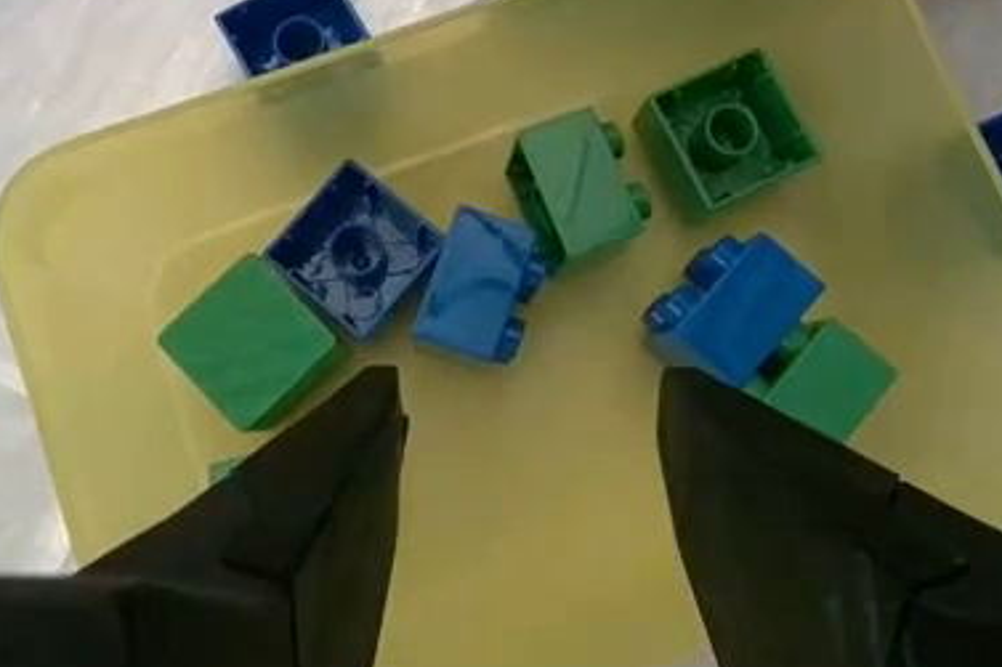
How far is the green cube at (248, 341) away from the yellow tray at (538, 604) in millimeters? Roughly is fine. Say it as you would aloud.
Answer:
ninety-six millimetres
Measure the width of the studded green block at (586, 208) from the image. Measure in millimeters. Roughly is fine. Say it as you would aloud.
Answer:
twenty-six millimetres
Give me the range from the camera to the studded green block at (586, 208). Measure in millimeters. Roughly is fine. Say it as you would aloud.
Answer:
one hundred ninety-five millimetres
